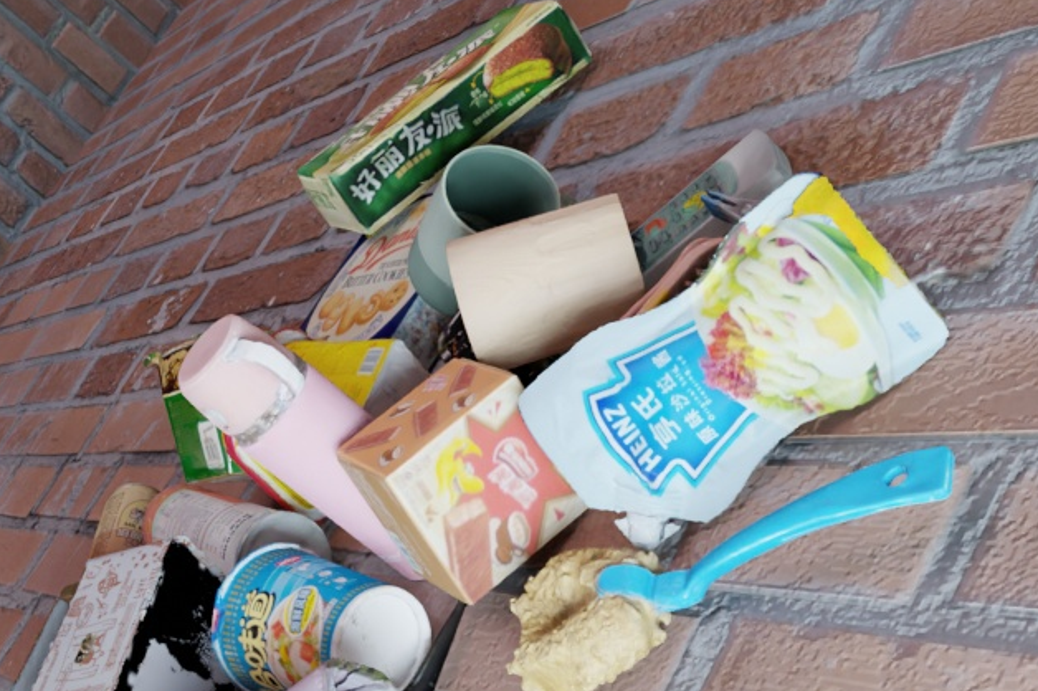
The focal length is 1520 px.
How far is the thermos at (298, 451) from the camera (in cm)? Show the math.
Edge pixels: (178, 388), (419, 569)
Actual span across the line of sight ≈ 18.0 cm
Apparent span = √((419 - 178)² + (569 - 388)²) = 301 px
Distance = focal length × actual span / apparent span = 1520 × 18.0 / 301 = 90.9 cm
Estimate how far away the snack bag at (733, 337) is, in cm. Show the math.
Edge pixels: (573, 491), (884, 250)
Actual span across the line of sight ≈ 19.2 cm
Apparent span = √((884 - 573)² + (491 - 250)²) = 393 px
Distance = focal length × actual span / apparent span = 1520 × 19.2 / 393 = 74.3 cm
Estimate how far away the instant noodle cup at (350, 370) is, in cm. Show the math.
Edge pixels: (401, 340), (279, 502)
Actual span across the line of sight ≈ 14.1 cm
Apparent span = √((401 - 279)² + (502 - 340)²) = 203 px
Distance = focal length × actual span / apparent span = 1520 × 14.1 / 203 = 105.6 cm
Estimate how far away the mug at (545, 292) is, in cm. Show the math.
Edge pixels: (459, 314), (638, 260)
Actual span across the line of sight ≈ 11.2 cm
Apparent span = √((638 - 459)² + (314 - 260)²) = 187 px
Distance = focal length × actual span / apparent span = 1520 × 11.2 / 187 = 91.0 cm
